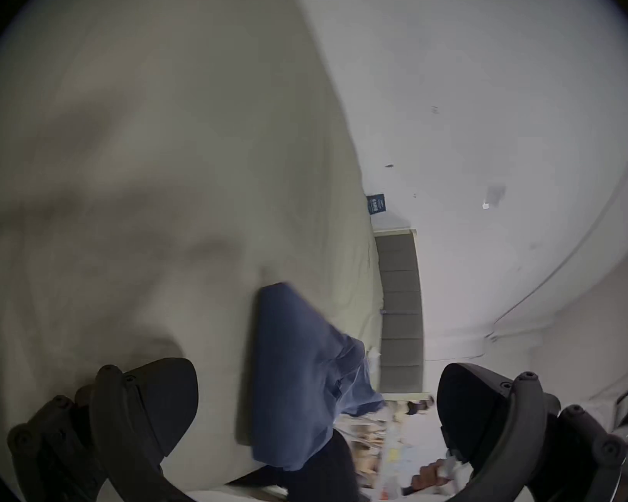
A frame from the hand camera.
From the camera, how far is pixel x=313, y=167 in m? Number only.
0.323
Work out how far pixel x=496, y=292 is from the camera's viewpoint. (Unit: m) Number only.
2.278
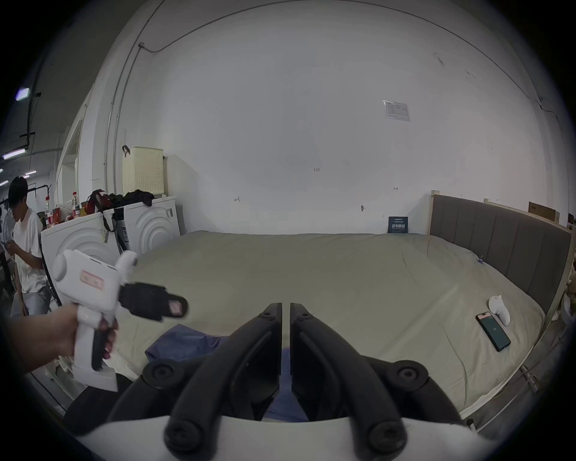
From the camera, how far is pixel x=221, y=126 in m? Number only.
1.207
Work out how far pixel x=360, y=190 is from the camera's viewpoint. (Unit: m) Number only.
1.166
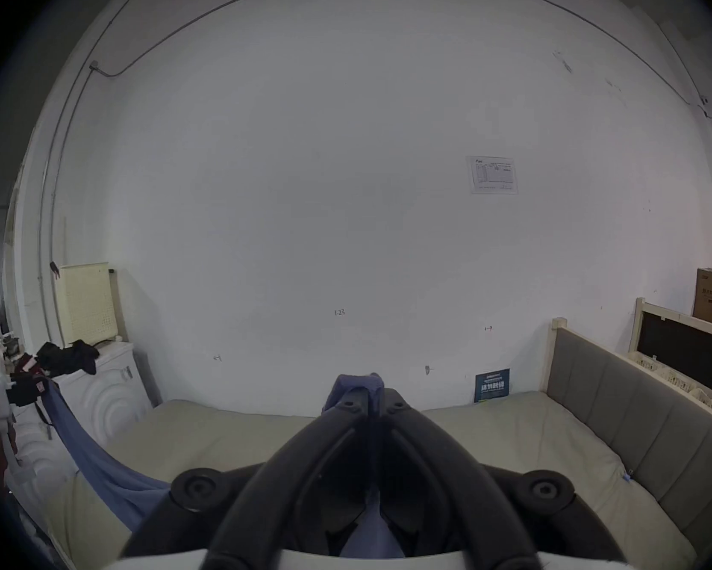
From the camera, how far is pixel x=401, y=177 in m? Number only.
0.871
Work out how far pixel x=457, y=416 is from the camera's viewpoint. (Unit: m) Number only.
0.856
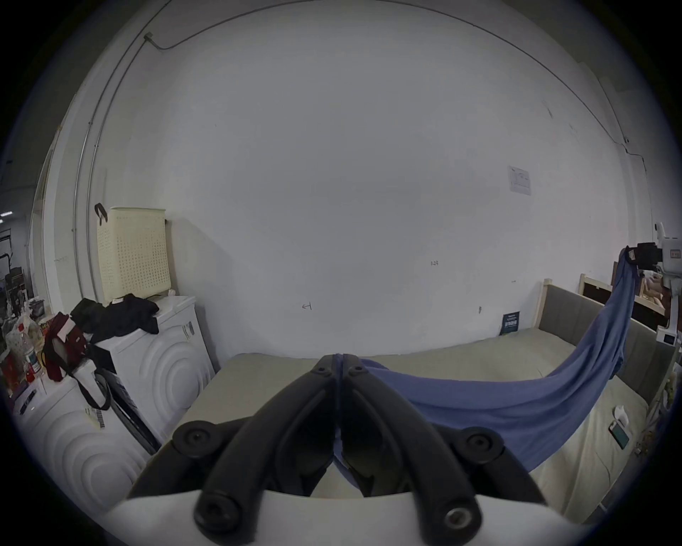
From the camera, how far is pixel x=282, y=112 in m? Number only.
0.778
Work out how far pixel x=317, y=335 is from the camera's viewpoint. (Unit: m) Number only.
0.991
